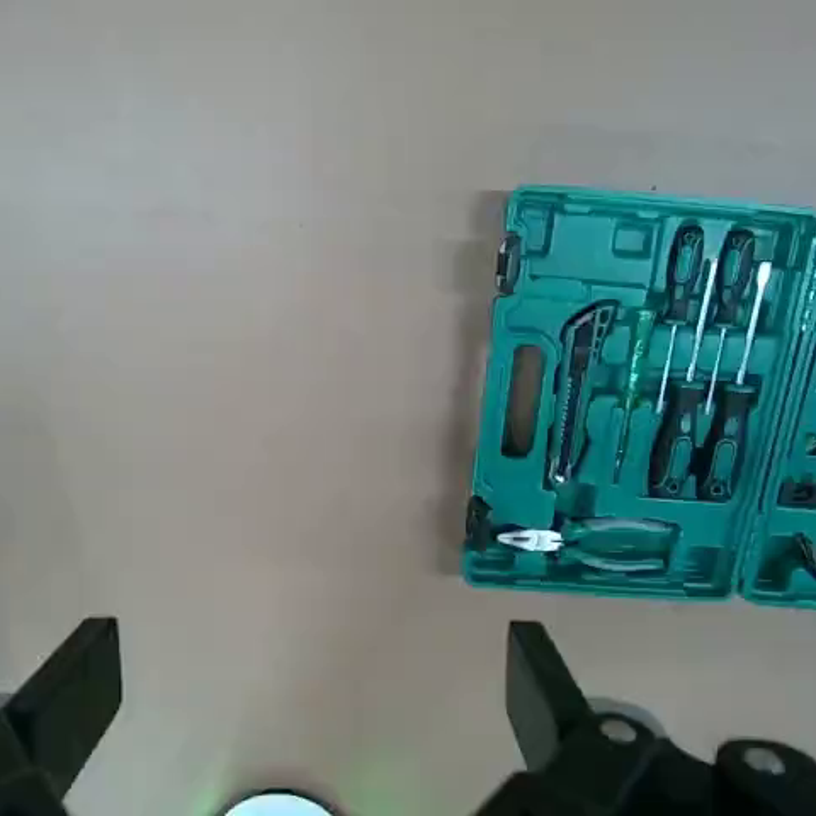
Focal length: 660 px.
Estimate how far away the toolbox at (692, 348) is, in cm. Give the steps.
True size ≈ 35.4 cm
Endpoints: (677, 597), (702, 201)
Size in pixels = √((702 − 677)² + (597 − 201)²) = 397 px
Depth = focal length × true size / size in pixels = 660 × 35.4 / 397 = 58.9 cm
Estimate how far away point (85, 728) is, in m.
0.126
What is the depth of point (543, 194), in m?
0.536
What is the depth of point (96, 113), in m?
0.543
